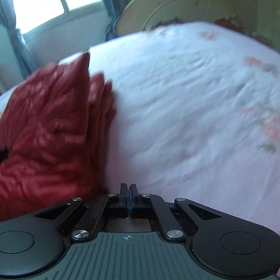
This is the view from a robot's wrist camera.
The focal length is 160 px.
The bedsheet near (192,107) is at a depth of 25.0 cm.
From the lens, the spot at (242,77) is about 29.5 cm away.
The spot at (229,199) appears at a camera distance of 15.0 cm.
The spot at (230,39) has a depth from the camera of 49.0 cm.
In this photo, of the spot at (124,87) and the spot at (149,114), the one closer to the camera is the spot at (149,114).
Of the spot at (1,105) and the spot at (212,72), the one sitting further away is the spot at (1,105).
